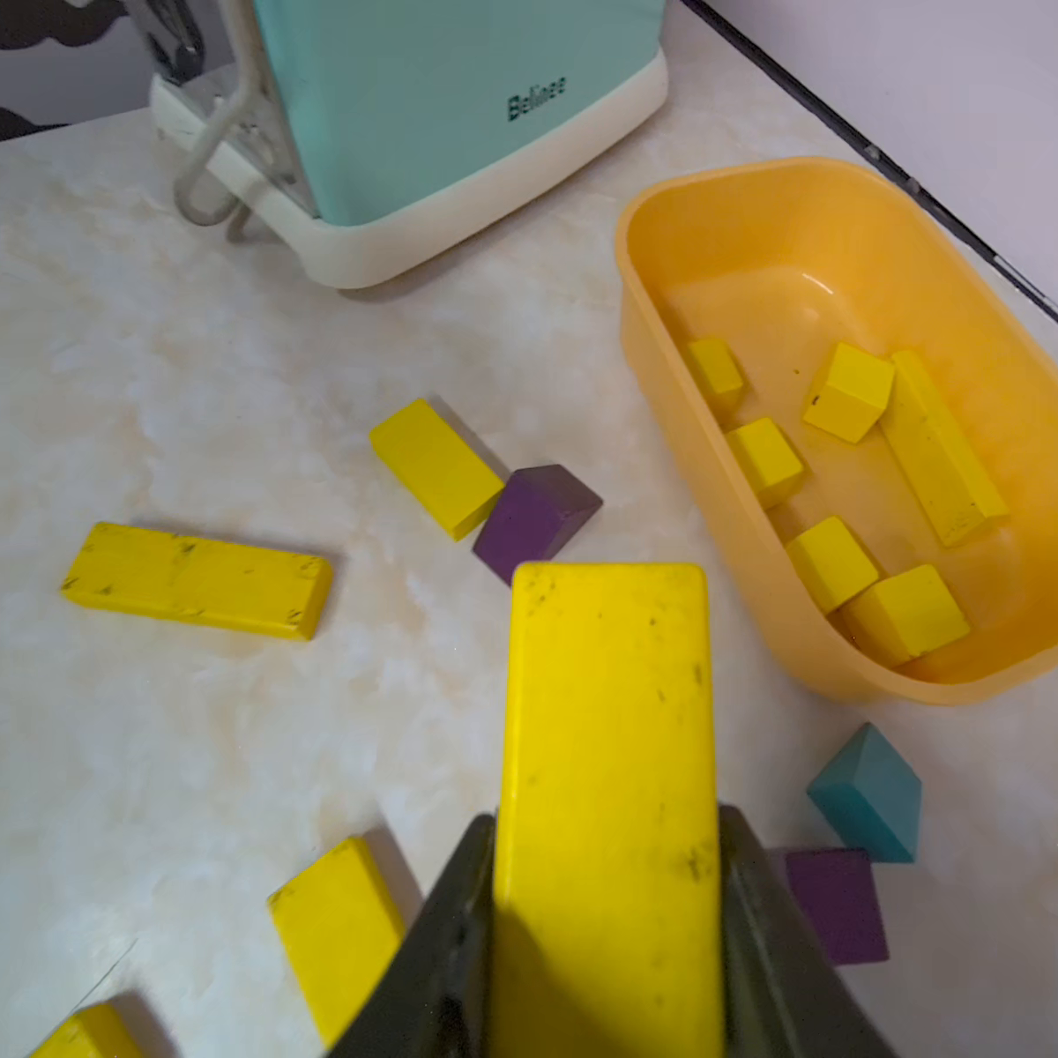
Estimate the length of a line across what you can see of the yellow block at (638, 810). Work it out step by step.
Physical span ≈ 2.8 cm
Edge pixels: (500, 810), (717, 810)
Apparent span = 717 - 500 = 217 px
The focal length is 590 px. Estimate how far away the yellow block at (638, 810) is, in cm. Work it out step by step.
Distance from the camera = focal length × physical span / apparent span = 590 × 2.8 / 217 = 7.6 cm
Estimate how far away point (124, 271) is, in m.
0.307
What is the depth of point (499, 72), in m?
0.288
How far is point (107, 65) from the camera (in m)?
0.387
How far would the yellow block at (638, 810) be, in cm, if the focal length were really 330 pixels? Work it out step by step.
Distance from the camera = focal length × physical span / apparent span = 330 × 2.8 / 217 = 4.3 cm
